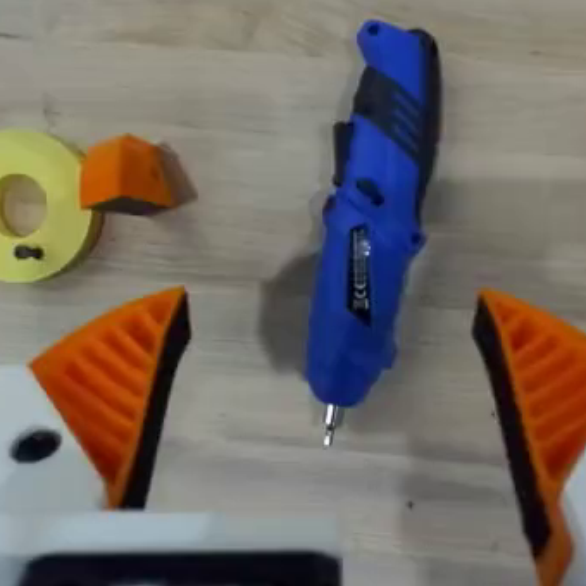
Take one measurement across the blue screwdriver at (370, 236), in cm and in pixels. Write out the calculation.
Physical span ~ 19.9 cm
Opposite edges: (345, 406), (401, 29)
Span in the image = sqrt((401 - 345)**2 + (406 - 29)**2) = 381 px
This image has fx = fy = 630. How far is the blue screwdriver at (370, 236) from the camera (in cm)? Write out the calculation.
Distance from the camera = focal length * physical span / span in the image = 630 * 19.9 / 381 = 32.9 cm
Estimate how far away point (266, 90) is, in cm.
36.7
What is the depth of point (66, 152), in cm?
36.0
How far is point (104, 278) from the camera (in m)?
0.38
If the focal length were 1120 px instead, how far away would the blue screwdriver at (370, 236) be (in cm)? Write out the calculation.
Distance from the camera = focal length * physical span / span in the image = 1120 * 19.9 / 381 = 58.5 cm
